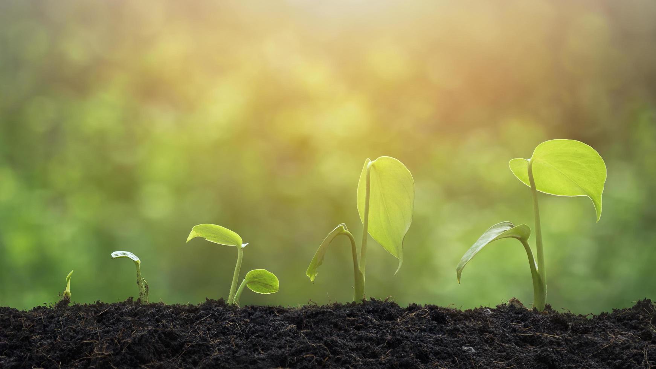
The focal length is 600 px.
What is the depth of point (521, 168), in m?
0.34
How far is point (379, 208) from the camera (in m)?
0.33
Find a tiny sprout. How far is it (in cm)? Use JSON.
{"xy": [235, 240], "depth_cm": 32.6}
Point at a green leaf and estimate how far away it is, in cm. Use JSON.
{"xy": [388, 202], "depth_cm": 32.7}
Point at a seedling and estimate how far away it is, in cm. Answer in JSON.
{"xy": [550, 180], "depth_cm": 33.1}
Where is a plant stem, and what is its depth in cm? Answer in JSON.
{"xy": [538, 231], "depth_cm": 31.7}
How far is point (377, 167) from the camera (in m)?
0.33
